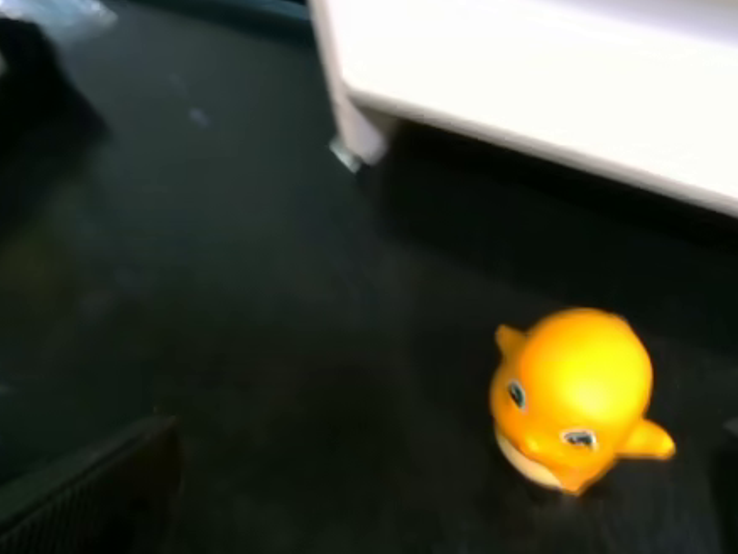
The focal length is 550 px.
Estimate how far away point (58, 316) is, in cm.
40.2
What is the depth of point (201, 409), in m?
0.354
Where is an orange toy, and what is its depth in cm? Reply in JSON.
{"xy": [571, 382], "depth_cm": 20.3}
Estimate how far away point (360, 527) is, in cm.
30.8
